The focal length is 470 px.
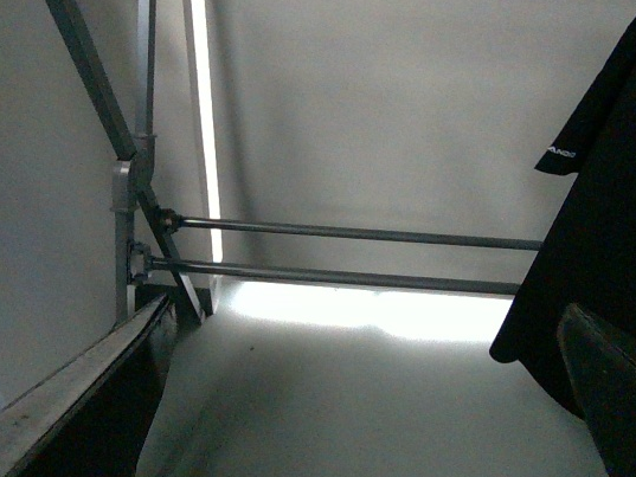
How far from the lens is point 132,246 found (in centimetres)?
93.1

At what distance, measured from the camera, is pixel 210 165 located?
133.1cm

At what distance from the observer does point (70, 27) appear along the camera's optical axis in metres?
0.647

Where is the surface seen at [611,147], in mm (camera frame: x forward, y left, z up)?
(713, -450, 140)

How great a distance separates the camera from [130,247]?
931mm

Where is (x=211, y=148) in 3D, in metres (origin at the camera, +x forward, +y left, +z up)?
(1.306, 0.295, 0.250)

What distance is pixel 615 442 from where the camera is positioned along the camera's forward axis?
8.8 cm

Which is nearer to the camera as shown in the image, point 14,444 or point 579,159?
point 14,444

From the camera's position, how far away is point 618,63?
71.4 cm

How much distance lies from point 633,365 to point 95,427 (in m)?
0.088

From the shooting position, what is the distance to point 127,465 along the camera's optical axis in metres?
0.081

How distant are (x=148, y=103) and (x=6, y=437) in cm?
94.4

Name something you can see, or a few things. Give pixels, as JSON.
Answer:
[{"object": "T-shirt", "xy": [617, 233]}]

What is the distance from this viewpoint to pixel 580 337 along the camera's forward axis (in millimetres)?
93

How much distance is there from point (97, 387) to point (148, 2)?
3.069ft

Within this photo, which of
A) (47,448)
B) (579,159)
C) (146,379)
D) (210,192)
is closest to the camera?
(47,448)

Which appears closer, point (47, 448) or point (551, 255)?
point (47, 448)

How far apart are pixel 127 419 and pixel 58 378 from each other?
0.015m
